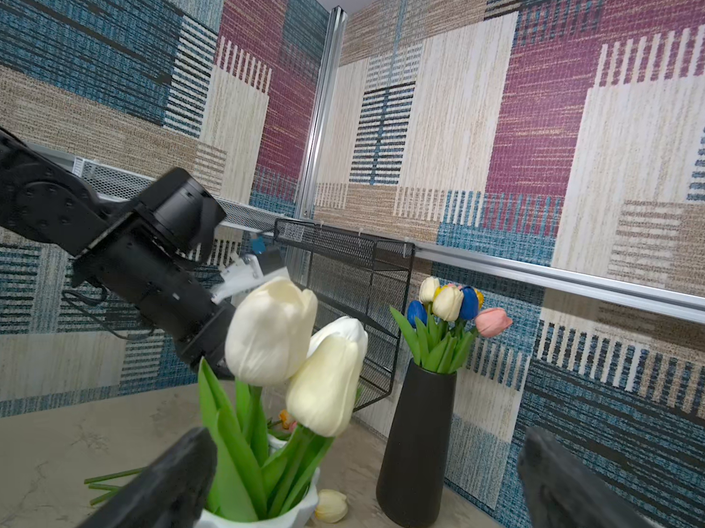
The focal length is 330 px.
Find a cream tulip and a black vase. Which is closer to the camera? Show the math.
Cream tulip: pixel (268, 340), depth ≈ 13.2 cm
Black vase: pixel (408, 492), depth ≈ 46.5 cm
Depths: 13.2 < 46.5
Answer: cream tulip
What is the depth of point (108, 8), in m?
0.565
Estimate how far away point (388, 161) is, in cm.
75.9
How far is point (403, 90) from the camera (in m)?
0.742
